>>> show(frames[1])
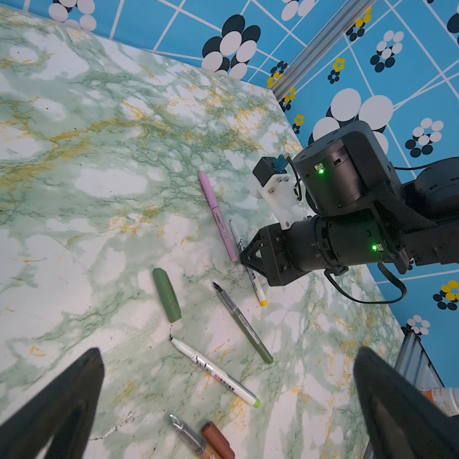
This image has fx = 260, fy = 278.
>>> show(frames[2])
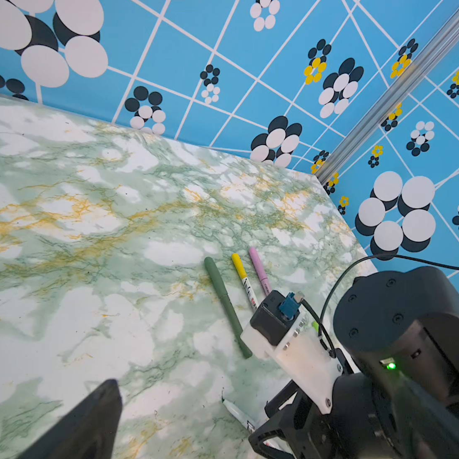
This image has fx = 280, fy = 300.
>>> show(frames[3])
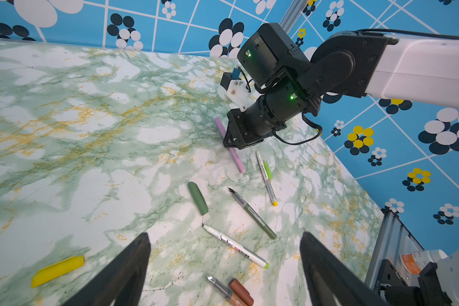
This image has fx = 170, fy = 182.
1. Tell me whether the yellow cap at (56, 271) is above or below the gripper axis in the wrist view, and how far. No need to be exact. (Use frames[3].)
11 centimeters down
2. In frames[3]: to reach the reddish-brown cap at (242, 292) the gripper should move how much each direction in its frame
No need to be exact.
3 centimeters right, then 21 centimeters down, then 7 centimeters forward
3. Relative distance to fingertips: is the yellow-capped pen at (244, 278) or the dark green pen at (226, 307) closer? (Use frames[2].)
The dark green pen
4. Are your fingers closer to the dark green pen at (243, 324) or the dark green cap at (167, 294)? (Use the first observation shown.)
The dark green cap
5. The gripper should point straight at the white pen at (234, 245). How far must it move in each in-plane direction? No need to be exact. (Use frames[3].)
2 centimeters right, then 18 centimeters down
